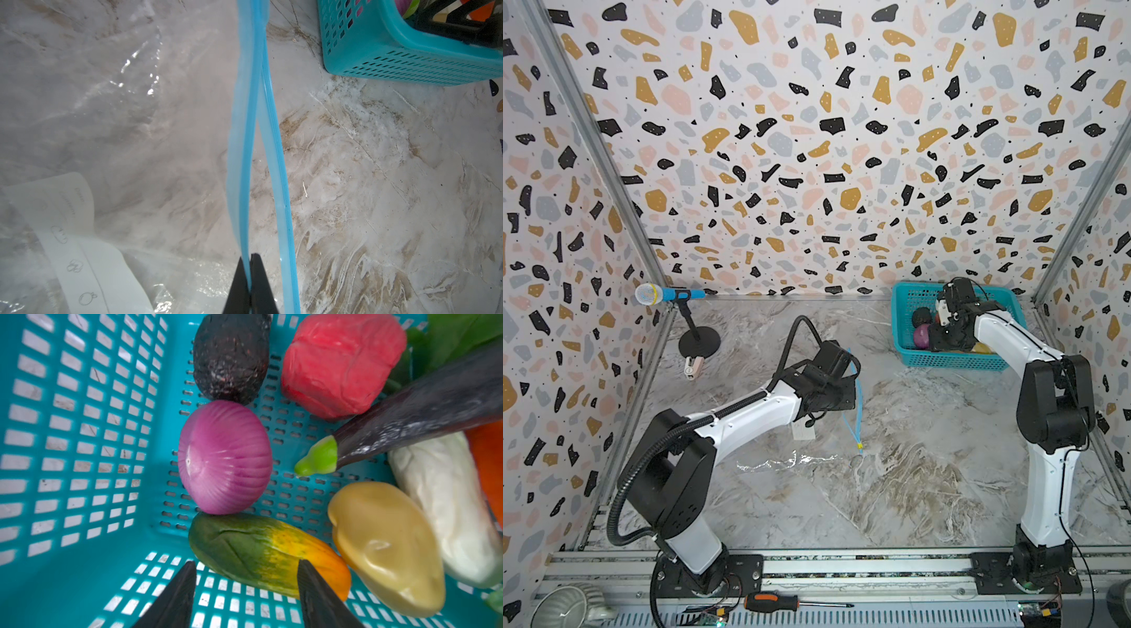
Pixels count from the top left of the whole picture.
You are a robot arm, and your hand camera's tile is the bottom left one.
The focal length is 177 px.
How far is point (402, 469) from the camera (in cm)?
13.6
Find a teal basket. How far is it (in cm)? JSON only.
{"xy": [68, 423], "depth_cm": 9.8}
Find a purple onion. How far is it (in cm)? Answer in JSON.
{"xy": [226, 458], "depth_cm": 10.9}
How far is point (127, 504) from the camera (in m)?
0.146
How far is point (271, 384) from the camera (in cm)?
16.5
